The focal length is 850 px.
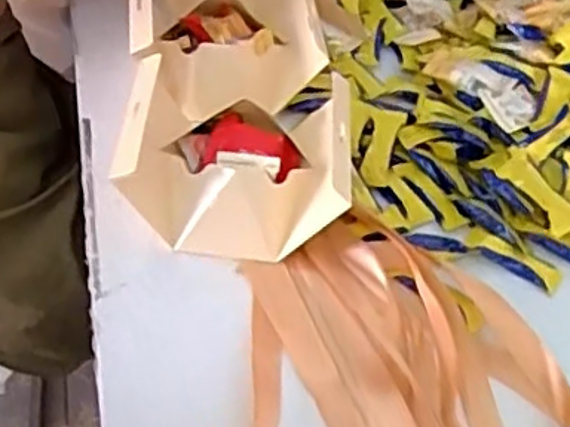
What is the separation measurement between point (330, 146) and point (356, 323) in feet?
0.403

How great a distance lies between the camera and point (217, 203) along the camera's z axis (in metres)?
0.570

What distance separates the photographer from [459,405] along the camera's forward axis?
1.662ft

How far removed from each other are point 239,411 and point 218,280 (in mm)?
97

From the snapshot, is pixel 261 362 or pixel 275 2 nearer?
pixel 261 362

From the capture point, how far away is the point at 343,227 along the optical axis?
0.591 metres

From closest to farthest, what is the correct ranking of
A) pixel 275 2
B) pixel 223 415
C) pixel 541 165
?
pixel 223 415 → pixel 541 165 → pixel 275 2

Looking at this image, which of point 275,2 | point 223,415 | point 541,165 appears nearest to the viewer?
point 223,415

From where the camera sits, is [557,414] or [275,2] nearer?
[557,414]

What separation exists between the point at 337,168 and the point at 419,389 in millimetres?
149

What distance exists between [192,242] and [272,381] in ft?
0.386

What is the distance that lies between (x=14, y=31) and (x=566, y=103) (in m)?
0.496

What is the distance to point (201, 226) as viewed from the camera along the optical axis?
57.1 cm

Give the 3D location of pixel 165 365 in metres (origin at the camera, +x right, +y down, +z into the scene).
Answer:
(-0.072, 0.090, 0.507)

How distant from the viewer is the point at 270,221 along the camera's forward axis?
0.570 m

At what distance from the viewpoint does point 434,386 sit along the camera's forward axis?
1.698 feet

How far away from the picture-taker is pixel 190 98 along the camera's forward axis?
658 mm

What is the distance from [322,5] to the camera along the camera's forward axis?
75.5cm

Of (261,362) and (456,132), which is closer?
(261,362)

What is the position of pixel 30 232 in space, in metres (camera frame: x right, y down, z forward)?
(-0.224, 0.016, 0.732)

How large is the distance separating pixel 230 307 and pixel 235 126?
5.30 inches

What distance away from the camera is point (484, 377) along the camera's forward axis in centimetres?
52.4

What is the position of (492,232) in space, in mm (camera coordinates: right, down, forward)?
(147, 13, 617)
